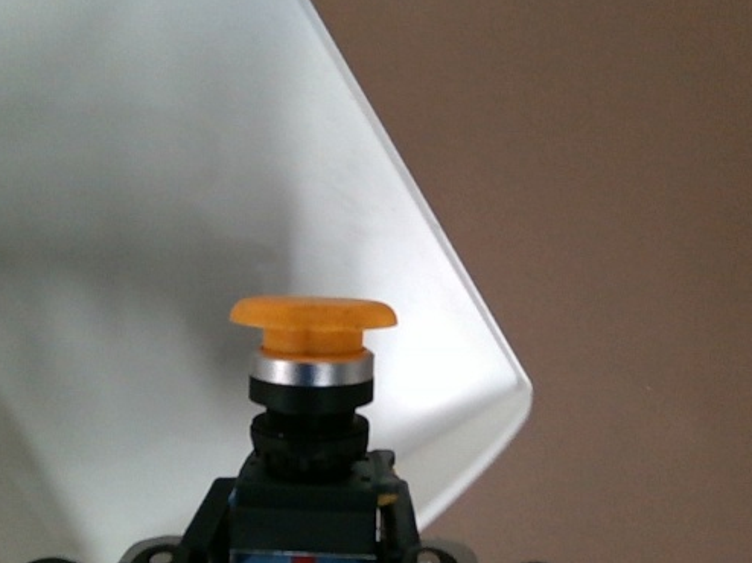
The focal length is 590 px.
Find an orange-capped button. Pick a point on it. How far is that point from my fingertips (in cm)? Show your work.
Where the fingertips would meet: at (313, 515), depth: about 16.4 cm
Orange-capped button: at (306, 327), depth: about 14.0 cm
Ahead = object depth - fingertip depth = 14.0 - 16.4 = -2.4 cm
Right of the fingertips: about 0.0 cm
Down from the fingertips: about -5.3 cm
Straight-line distance = sqrt(ahead^2 + right^2 + down^2) = sqrt((-2.4)^2 + 0.0^2 + (-5.3)^2) = 5.8 cm
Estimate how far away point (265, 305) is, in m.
0.14
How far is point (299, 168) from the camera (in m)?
0.26
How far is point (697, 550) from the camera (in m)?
0.48
